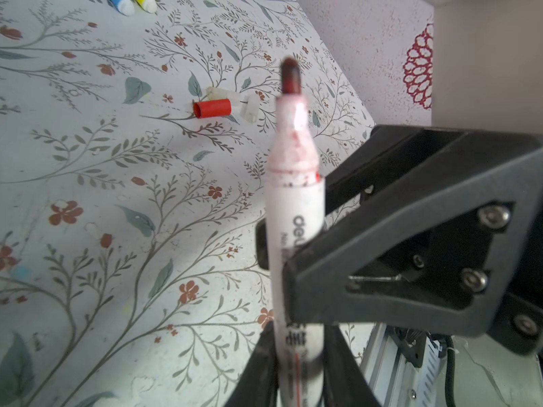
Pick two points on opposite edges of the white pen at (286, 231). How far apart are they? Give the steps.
Physical span: about 1.4 cm
Edges: (266, 231), (319, 231)
Span in pixels = 319 - 266 = 53 px
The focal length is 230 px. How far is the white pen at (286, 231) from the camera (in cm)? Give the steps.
Depth = focal length * physical span / span in pixels = 230 * 1.4 / 53 = 6.1 cm
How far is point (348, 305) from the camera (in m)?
0.063
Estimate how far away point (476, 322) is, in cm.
7.8
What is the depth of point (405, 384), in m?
0.289
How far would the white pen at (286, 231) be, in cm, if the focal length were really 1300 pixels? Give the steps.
Depth = focal length * physical span / span in pixels = 1300 * 1.4 / 53 = 34.3 cm
